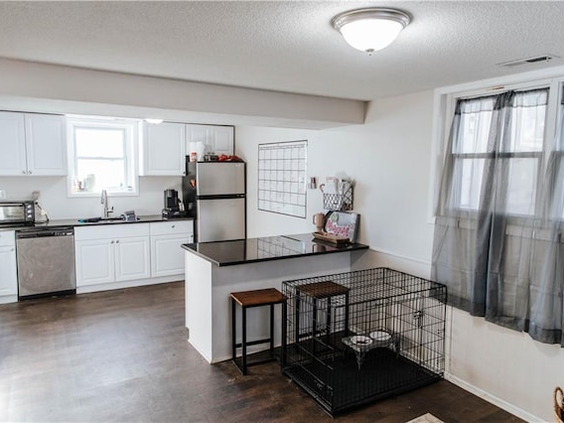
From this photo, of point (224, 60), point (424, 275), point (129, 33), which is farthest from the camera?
point (424, 275)

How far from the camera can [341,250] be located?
3868 millimetres

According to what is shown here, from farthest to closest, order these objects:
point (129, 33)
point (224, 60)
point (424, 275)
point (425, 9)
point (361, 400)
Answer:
point (424, 275) > point (361, 400) > point (224, 60) > point (129, 33) > point (425, 9)

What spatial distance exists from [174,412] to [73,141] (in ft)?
13.6

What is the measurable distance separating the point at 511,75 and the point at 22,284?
537 cm

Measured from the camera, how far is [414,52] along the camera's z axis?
2262 millimetres

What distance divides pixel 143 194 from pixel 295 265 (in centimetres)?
318

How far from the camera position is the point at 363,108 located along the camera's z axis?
3.99 m

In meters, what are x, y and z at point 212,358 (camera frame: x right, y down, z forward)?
(-0.58, 1.23, 3.48)

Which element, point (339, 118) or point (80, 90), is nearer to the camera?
point (80, 90)

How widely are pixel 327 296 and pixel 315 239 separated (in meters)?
1.06

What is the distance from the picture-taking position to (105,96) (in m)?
2.82

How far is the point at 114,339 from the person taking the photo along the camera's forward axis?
390 cm

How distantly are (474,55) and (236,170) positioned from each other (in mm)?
4076

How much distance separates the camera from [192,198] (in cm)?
588

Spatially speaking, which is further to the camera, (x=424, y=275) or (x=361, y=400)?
(x=424, y=275)

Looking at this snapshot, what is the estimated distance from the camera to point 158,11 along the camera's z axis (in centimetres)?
170

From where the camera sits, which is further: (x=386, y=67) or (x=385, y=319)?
(x=385, y=319)

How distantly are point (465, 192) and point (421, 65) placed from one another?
1103mm

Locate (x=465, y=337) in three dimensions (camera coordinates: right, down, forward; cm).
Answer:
(139, 95, 314)

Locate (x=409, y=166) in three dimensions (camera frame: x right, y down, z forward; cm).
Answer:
(109, -39, 355)

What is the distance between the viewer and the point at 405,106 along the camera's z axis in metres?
3.57

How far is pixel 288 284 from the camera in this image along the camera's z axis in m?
3.59
